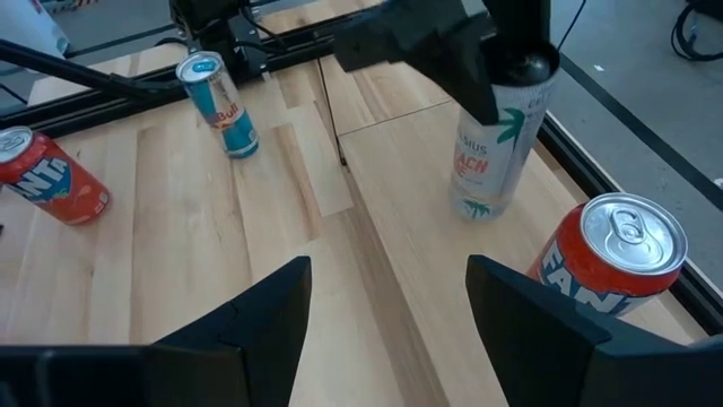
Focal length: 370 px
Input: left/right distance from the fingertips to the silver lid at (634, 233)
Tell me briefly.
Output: For the silver lid at (634, 233): 149 millimetres right.
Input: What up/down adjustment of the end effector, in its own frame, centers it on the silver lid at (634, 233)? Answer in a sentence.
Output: You'd move 33 millimetres down.
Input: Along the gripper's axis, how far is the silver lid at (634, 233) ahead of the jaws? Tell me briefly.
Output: 96 millimetres or so.
